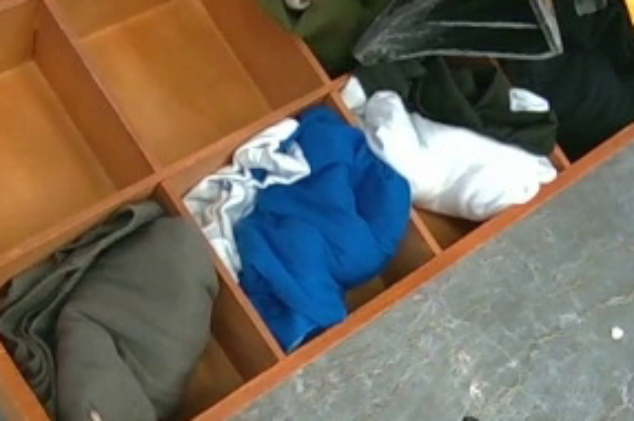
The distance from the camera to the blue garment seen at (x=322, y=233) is 33.8 cm.
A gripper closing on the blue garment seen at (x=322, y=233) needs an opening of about 5.7 cm.
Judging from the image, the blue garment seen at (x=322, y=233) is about 8.2 cm long.
